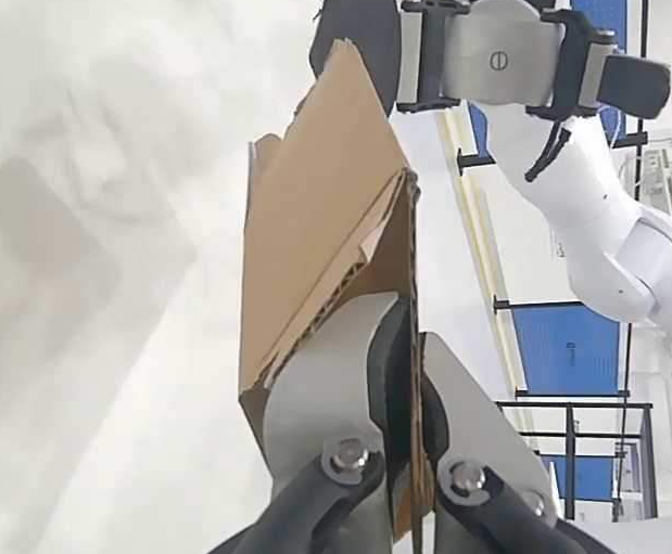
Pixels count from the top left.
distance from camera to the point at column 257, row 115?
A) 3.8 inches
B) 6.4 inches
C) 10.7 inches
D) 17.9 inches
D
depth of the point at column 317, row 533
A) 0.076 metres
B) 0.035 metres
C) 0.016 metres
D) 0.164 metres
A
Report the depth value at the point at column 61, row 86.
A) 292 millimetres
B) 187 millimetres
A
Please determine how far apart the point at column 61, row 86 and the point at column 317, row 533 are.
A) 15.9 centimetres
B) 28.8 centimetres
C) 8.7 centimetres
B
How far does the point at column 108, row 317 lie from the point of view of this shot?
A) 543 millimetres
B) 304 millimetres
B
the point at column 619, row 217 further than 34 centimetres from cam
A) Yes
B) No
A
